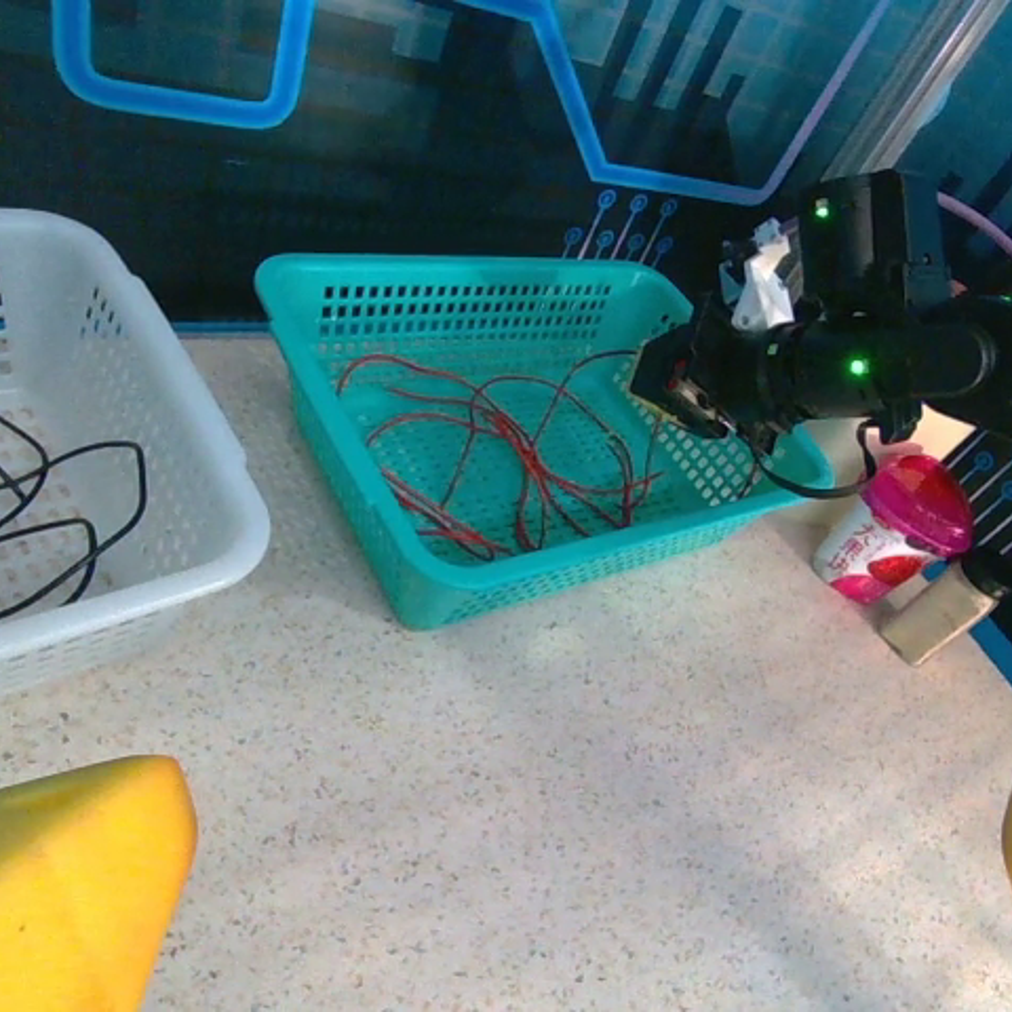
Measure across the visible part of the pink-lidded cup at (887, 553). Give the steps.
True size ≈ 12.6 cm
Endpoints: (852, 599), (949, 475)
Size in pixels = √((949 − 852)² + (599 − 475)²) = 157 px
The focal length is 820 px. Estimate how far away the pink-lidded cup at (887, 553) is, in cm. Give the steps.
Depth = focal length × true size / size in pixels = 820 × 12.6 / 157 = 65.8 cm
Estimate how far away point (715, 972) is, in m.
0.428
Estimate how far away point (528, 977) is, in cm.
38.9
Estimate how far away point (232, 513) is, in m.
0.369
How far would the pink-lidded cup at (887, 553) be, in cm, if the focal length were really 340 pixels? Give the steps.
Depth = focal length × true size / size in pixels = 340 × 12.6 / 157 = 27.3 cm
